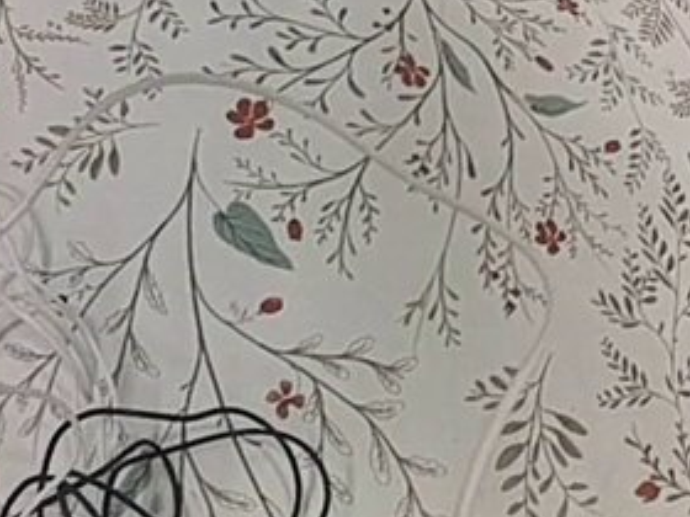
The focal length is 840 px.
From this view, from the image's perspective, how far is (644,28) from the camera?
0.406 meters

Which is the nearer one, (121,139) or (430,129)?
(121,139)

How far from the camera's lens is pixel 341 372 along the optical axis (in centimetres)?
28.1

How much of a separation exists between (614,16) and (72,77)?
26.8 centimetres

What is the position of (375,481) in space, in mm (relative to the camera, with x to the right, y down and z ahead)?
(9, 72, 266)

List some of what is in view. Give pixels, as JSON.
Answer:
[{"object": "pale thin strand", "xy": [471, 486]}]

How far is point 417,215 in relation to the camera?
0.317 metres

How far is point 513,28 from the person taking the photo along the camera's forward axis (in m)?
0.378

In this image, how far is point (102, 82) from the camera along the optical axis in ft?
1.005

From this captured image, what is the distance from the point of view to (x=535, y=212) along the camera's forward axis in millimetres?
332

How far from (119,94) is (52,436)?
5.13 inches

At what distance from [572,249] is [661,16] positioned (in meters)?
0.171

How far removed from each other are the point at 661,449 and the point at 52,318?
0.222 meters

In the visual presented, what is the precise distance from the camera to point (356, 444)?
0.888 feet

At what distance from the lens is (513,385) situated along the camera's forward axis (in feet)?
0.965

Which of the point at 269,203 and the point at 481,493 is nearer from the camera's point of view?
the point at 481,493

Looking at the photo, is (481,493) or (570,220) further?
(570,220)

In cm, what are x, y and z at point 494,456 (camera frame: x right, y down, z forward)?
(5.0, 6.9, 28.1)
